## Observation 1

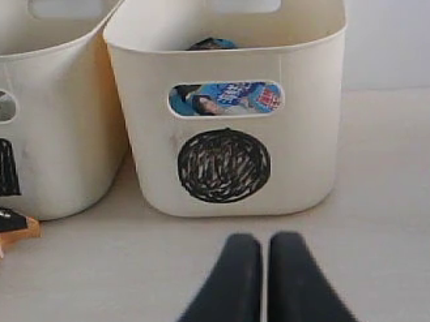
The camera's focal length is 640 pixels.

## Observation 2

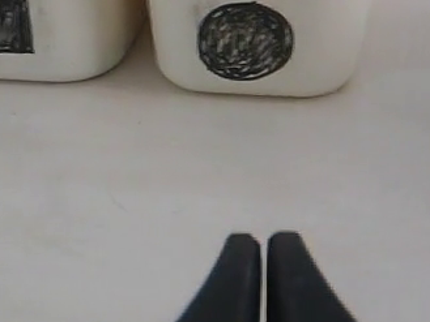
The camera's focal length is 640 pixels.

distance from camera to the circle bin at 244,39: 45.2 centimeters
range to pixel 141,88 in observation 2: 50.2 centimeters
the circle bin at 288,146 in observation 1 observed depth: 47.0 centimeters
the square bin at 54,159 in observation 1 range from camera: 49.9 centimeters
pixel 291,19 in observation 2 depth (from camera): 43.6 centimeters
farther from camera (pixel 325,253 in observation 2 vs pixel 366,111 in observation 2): Pixel 366,111 in observation 2
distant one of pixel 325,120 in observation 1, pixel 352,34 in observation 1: Pixel 352,34 in observation 1
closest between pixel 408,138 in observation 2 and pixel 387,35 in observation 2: Pixel 408,138 in observation 2
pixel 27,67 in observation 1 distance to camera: 44.9 centimeters
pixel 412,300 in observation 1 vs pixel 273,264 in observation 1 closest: Pixel 273,264 in observation 1
